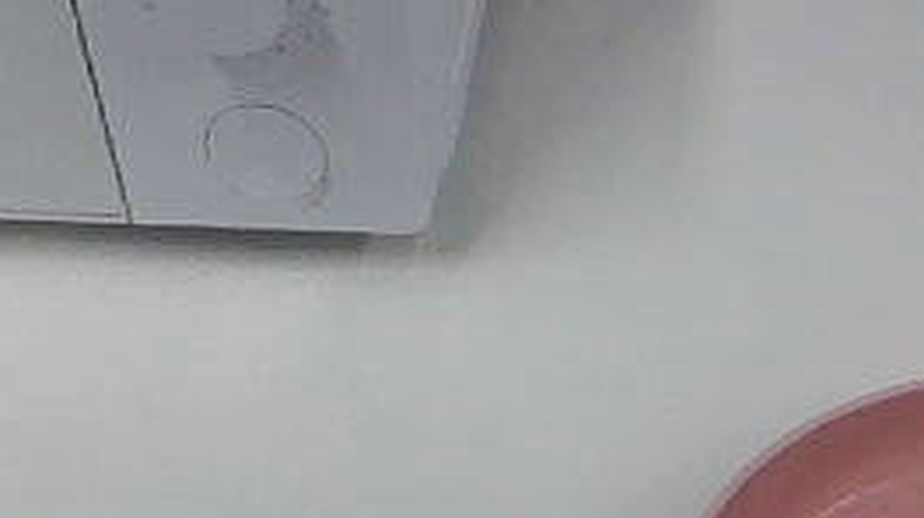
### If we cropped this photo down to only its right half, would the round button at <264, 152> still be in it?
no

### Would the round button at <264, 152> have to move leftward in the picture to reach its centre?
no

